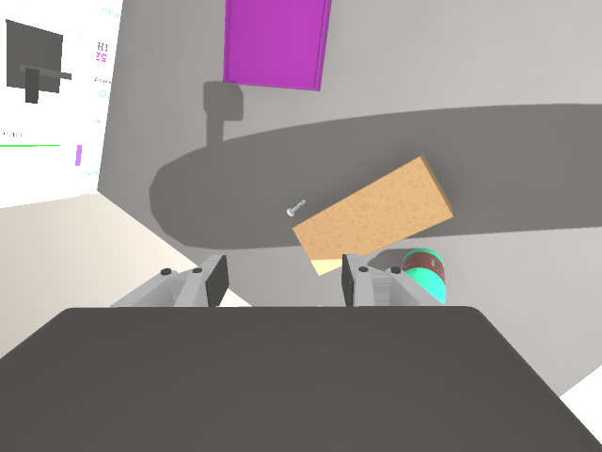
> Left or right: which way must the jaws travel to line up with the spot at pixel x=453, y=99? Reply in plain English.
In the photo, the spot at pixel x=453, y=99 is found to the right of the gripper.
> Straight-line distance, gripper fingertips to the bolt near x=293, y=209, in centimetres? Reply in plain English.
The gap between the jaw tips and the bolt near x=293, y=209 is about 26.7 cm.
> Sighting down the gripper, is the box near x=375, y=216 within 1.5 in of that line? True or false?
false
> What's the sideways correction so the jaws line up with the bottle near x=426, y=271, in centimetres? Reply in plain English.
The lateral offset of the bottle near x=426, y=271 from the gripper fingertips is 13.7 cm right.
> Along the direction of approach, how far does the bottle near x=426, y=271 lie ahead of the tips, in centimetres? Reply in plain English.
The fingertips would draw even with the bottle near x=426, y=271 after a forward move of 13.0 cm.
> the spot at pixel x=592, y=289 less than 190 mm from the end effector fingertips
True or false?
false
